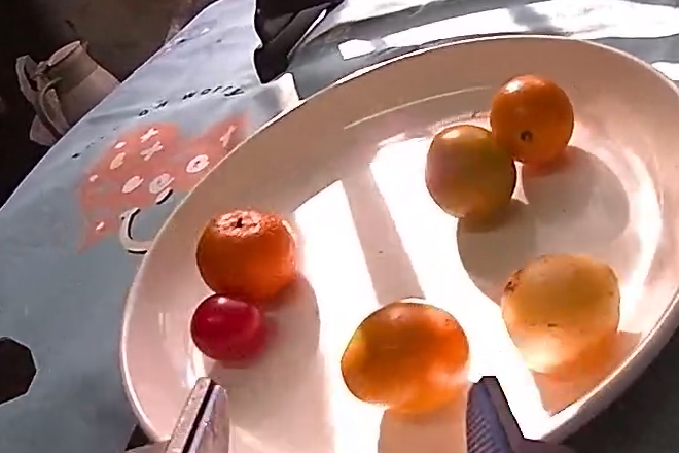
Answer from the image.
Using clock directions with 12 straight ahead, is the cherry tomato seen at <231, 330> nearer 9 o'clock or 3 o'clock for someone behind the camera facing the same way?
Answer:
9 o'clock
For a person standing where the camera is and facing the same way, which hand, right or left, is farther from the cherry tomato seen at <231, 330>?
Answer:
right
